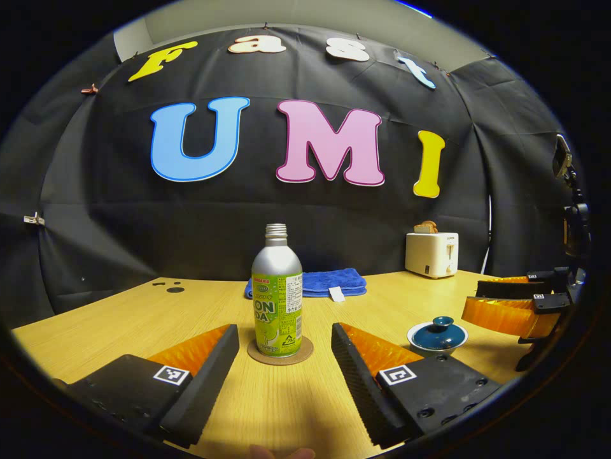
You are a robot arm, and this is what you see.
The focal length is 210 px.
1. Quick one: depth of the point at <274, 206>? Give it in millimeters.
608 mm
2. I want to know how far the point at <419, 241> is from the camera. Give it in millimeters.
665 mm
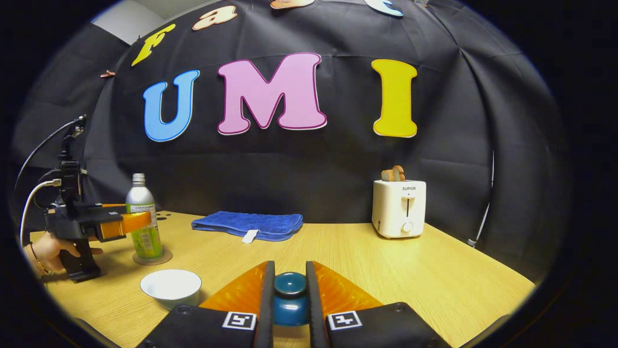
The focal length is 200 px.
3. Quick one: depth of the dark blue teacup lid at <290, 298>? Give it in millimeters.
93 mm
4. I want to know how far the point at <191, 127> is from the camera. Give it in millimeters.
633 mm
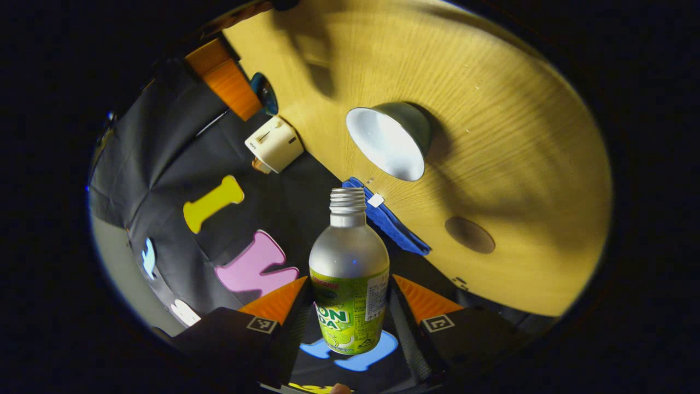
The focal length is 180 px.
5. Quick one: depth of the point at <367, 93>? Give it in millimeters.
162 mm
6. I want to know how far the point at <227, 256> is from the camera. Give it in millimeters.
543 mm
